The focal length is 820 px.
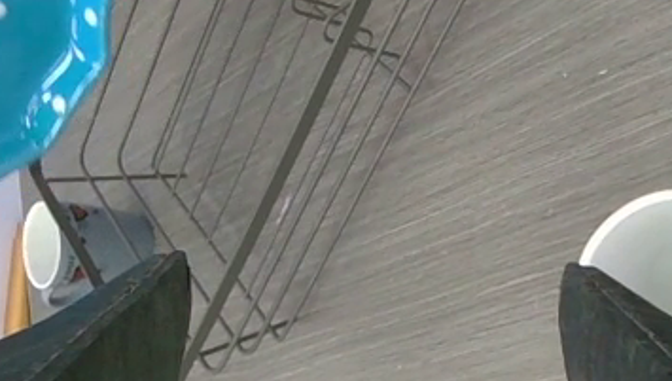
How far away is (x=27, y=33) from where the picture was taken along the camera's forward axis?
380 mm

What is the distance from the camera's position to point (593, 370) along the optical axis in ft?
0.405

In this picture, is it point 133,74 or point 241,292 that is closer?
point 241,292

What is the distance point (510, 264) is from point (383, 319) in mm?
101

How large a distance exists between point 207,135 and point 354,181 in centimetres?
17.1

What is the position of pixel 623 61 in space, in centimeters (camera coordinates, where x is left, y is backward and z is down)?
(-14.2, -39.4, -6.3)

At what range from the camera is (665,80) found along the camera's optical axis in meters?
0.378

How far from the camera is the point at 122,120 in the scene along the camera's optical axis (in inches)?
29.46

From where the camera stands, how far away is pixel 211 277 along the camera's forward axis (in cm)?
64.0

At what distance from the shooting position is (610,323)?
0.376ft

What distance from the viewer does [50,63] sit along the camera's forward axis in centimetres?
39.2

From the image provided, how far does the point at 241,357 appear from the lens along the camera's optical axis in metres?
0.611

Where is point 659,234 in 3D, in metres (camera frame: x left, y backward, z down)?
(-0.120, -0.297, 0.016)

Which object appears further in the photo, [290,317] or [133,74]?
[133,74]

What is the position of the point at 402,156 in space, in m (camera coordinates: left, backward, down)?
(-0.041, -0.500, -0.021)

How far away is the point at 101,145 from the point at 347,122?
1.082 ft

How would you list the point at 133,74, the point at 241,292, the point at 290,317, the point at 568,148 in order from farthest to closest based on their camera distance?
the point at 133,74 → the point at 241,292 → the point at 290,317 → the point at 568,148

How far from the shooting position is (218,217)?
637 mm

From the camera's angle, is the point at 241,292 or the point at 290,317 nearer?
the point at 290,317

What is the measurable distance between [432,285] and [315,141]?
0.138 metres

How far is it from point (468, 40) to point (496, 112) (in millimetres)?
48

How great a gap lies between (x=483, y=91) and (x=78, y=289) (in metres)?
0.389

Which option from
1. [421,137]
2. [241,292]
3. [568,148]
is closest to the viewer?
[568,148]
